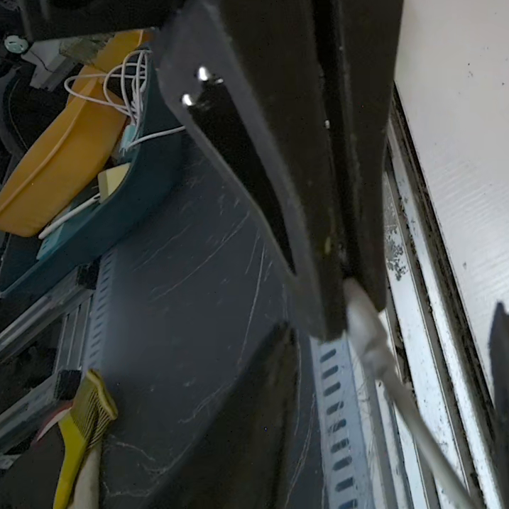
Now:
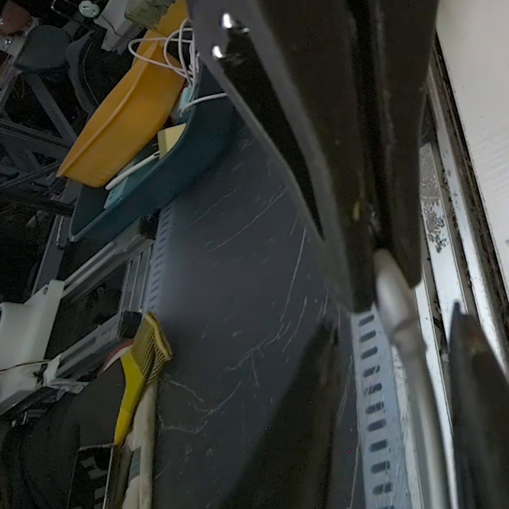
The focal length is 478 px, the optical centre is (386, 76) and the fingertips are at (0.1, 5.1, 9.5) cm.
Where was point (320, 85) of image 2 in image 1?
[294, 132]
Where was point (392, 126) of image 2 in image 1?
[358, 165]
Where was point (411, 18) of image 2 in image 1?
[374, 68]
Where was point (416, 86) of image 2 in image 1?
[379, 129]
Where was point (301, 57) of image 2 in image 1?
[277, 107]
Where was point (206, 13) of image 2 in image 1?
[180, 65]
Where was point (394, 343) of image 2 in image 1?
[365, 365]
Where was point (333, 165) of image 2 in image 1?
[306, 204]
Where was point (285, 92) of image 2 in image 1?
[261, 140]
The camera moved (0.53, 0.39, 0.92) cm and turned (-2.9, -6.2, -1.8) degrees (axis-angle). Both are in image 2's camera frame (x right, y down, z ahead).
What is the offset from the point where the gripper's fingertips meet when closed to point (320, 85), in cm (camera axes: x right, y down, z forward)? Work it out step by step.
In image 1: (294, 132)
Lens distortion: small
With the camera's turn undone = (294, 132) rotated by (2.9, 6.2, 1.8) degrees = (346, 105)
Shift in x = 346 - 320 = 26 px
Pixels from centre = 346 - 386 = -40 px
Depth = (focal length · move right - pixels from centre · move ahead) / shift = (478 · 0.53 - (-40) · 0.92) / 26 = (253.34 - (-36.8)) / 26 = 290.14 / 26 = 11.2 cm
Right of the camera = (x - centre x) · depth / focal length = (320 - 386) · 11.2 / 478 = -1.5 cm
Down from the camera = (y - centre y) · depth / focal length = (85 - 76) · 11.2 / 478 = 0.2 cm
Offset = (right, down, depth) - fingertips = (-1.5, 0.2, 11.2) - (0.1, 5.1, 9.5) = (-1.6, -4.9, 1.7) cm
Would closing now pinch that exact spot? no
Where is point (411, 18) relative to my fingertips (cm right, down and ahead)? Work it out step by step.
In image 1: (374, 68)
Lens distortion: small, but non-square pixels can throw off triangulation
Estimated depth ≈ 11.4 cm
Right of the camera = (x - centre x) · depth / focal length = (411 - 386) · 11.4 / 478 = 0.6 cm
Down from the camera = (y - centre y) · depth / focal length = (18 - 76) · 11.4 / 478 = -1.4 cm
Offset = (right, down, depth) - fingertips = (0.6, -1.4, 11.4) - (0.1, 5.1, 9.5) = (0.5, -6.5, 1.9) cm
Would closing now pinch that exact spot? no
